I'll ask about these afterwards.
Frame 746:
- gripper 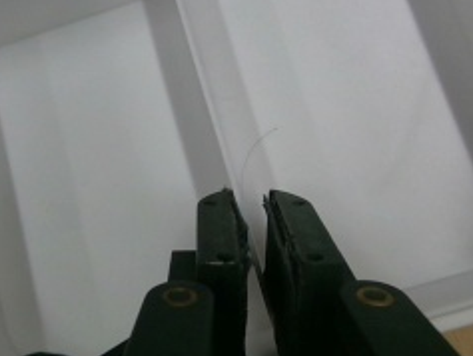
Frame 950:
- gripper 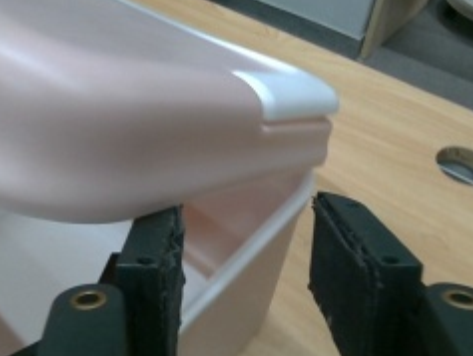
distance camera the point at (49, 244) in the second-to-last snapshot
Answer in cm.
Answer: 20
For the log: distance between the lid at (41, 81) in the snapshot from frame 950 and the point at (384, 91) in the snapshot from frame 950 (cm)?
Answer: 44
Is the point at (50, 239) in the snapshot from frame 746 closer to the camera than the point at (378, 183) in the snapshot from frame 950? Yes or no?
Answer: Yes
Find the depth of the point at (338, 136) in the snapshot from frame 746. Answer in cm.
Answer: 21
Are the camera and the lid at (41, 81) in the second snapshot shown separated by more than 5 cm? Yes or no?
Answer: Yes
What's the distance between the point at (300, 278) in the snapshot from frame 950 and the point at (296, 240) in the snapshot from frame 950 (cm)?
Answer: 3
